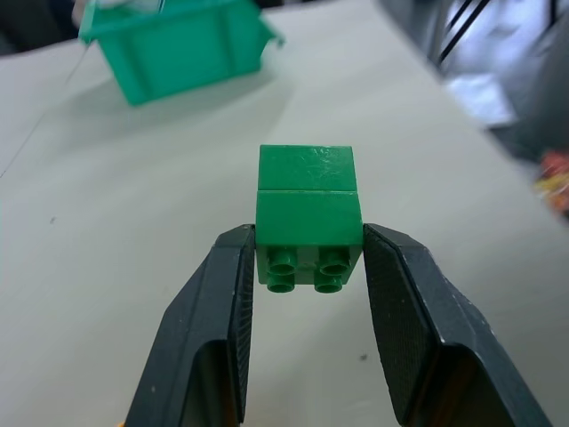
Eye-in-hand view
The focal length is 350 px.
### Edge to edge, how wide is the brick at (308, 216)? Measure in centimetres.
2.9 centimetres

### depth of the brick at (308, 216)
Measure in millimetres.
97 millimetres

